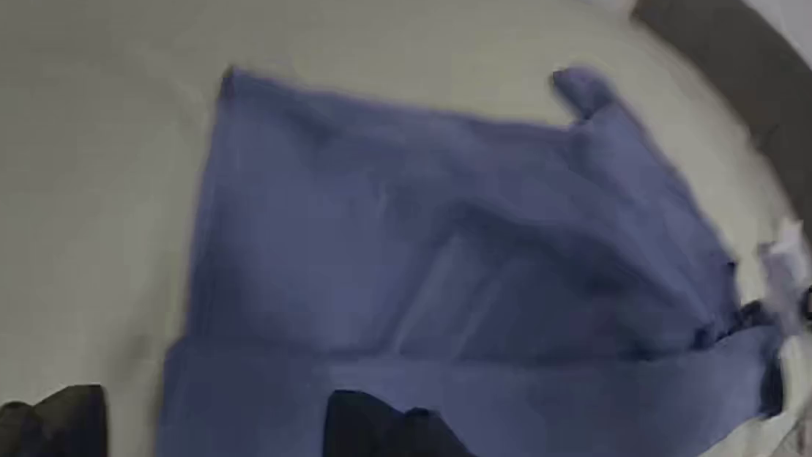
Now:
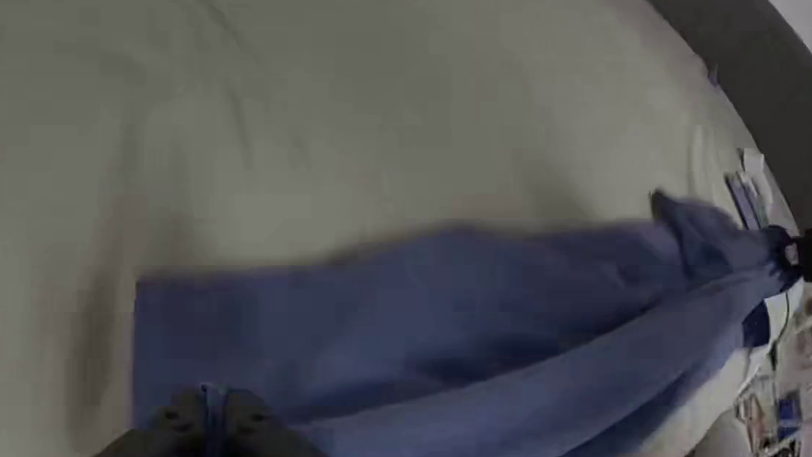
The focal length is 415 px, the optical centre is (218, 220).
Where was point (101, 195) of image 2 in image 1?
[162, 217]
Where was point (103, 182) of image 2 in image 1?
[165, 208]
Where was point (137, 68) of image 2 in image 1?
[202, 119]
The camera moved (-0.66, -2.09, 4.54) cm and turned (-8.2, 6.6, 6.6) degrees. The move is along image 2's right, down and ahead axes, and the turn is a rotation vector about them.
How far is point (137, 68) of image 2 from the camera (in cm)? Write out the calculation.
In image 1: (202, 119)
Lens distortion: too large to triangulate
Depth by eye ≈ 28.4 cm
